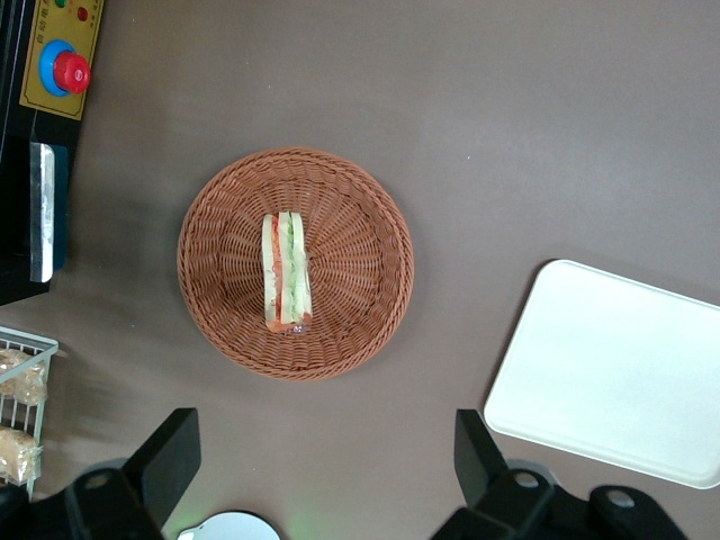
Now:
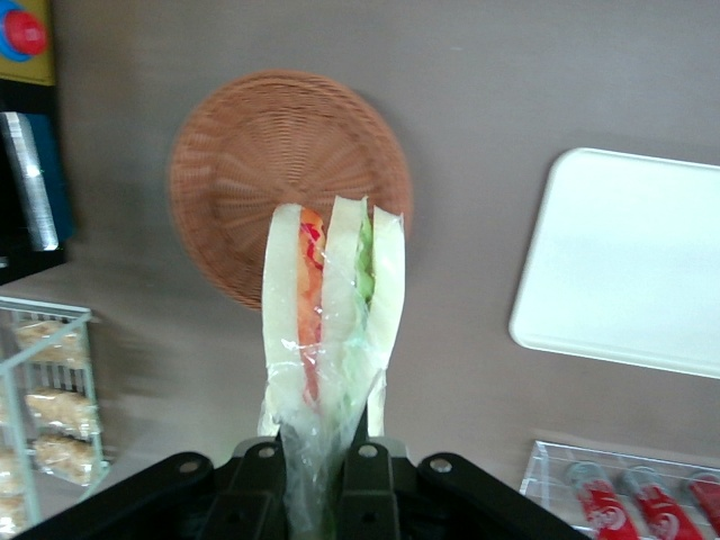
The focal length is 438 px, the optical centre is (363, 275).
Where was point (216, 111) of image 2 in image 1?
[243, 174]
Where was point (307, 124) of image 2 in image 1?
[325, 198]
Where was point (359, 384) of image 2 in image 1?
moved
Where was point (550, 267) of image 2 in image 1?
[525, 359]
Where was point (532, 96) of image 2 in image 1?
[527, 208]
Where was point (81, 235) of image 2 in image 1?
[70, 267]
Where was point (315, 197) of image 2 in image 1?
[320, 266]
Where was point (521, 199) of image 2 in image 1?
[507, 295]
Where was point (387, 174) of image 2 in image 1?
[392, 256]
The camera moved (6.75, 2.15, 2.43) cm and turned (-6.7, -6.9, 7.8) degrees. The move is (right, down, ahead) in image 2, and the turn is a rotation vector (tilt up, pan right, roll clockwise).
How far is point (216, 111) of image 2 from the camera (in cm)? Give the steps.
Match in image 1: (243, 174)
Lens distortion: small
Corrected for the turn = (243, 174) rotated by (6.7, 6.9, -7.8) degrees = (279, 136)
Parallax in x = 279 - 216 = 63 px
Pixels from centre = 279 - 363 = -84 px
Depth = (focal length * move right - pixels from centre * move ahead) / parallax = (438 * 6.75 - (-84) * 2.43) / 63 = (2956.5 - (-204.12)) / 63 = 3160.62 / 63 = 50.2 cm
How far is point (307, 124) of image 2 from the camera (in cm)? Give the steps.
Match in image 1: (325, 198)
Lens distortion: small
Corrected for the turn = (325, 198) rotated by (6.7, 6.9, -7.8) degrees = (364, 147)
Parallax in x = 364 - 307 = 57 px
Pixels from centre = 364 - 363 = 1 px
Depth = (focal length * move right - pixels from centre * move ahead) / parallax = (438 * 6.75 - 1 * 2.43) / 57 = (2956.5 - 2.43) / 57 = 2954.07 / 57 = 51.8 cm
